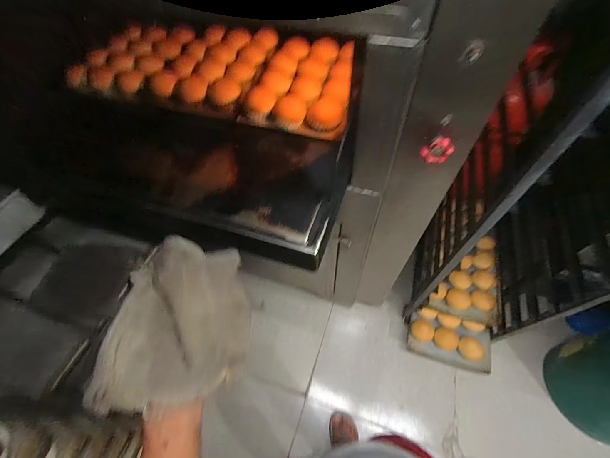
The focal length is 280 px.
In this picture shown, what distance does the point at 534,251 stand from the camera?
40.70 inches

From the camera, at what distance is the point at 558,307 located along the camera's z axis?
0.868 metres

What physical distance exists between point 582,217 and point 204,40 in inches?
54.49

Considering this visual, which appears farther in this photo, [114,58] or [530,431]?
[530,431]

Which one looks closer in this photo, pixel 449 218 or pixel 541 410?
pixel 449 218

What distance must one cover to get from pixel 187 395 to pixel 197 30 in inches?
47.89

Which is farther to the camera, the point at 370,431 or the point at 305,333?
the point at 305,333

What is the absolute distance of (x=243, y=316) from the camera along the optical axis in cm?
35.2

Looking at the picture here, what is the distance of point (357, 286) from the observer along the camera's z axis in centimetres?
135.2

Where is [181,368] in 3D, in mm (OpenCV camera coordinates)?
(-135, 152, 302)

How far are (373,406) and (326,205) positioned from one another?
1.028 m

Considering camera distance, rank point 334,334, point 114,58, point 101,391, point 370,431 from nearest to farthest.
point 101,391 < point 114,58 < point 370,431 < point 334,334

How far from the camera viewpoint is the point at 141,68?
952 millimetres

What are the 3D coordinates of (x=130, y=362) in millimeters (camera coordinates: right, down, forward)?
(-184, 140, 291)

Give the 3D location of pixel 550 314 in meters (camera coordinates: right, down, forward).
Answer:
(0.791, 0.276, 0.893)

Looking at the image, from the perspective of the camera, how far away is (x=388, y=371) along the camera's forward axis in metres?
1.202

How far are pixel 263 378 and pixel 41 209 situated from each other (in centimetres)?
102.6

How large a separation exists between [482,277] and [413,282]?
0.286 m

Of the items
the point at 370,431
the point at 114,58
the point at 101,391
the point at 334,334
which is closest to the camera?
the point at 101,391

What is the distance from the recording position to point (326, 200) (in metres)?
0.542

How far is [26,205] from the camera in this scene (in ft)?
2.478

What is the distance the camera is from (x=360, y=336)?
4.217 ft

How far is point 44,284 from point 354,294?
44.83 inches
